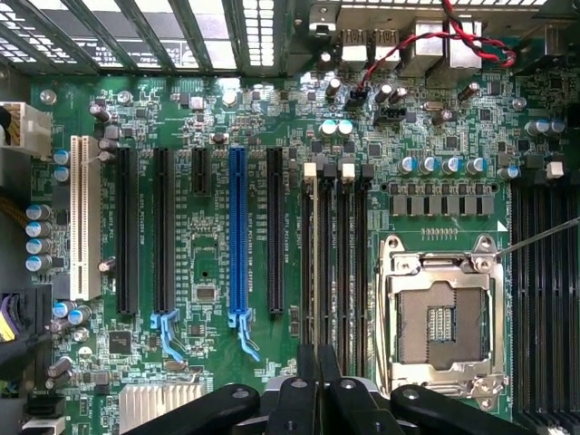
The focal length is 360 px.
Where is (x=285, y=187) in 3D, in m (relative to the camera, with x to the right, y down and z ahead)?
(-0.002, -0.020, 0.204)

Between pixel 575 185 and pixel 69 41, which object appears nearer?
pixel 69 41

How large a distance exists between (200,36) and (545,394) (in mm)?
272

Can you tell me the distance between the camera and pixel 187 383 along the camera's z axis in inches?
7.82

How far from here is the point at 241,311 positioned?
0.193 metres

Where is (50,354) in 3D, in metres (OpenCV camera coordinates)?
(-0.132, 0.074, 0.195)

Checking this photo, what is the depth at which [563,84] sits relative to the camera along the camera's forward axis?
0.700 ft

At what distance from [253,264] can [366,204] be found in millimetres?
73

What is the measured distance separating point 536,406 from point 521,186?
12.8 centimetres

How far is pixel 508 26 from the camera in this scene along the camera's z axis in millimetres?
187

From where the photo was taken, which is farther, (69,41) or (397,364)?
(397,364)

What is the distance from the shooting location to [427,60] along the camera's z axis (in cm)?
18.7

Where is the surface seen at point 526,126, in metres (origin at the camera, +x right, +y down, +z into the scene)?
(0.142, -0.057, 0.211)

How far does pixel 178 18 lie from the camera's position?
0.147m

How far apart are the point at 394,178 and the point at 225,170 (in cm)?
9.8

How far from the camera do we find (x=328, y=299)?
7.98 inches

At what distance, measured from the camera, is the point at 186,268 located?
0.201 metres

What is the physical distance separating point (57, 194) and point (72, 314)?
0.066m

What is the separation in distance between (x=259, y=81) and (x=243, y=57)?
2.4cm

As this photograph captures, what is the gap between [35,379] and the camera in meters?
0.187

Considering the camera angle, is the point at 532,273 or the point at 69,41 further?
the point at 532,273
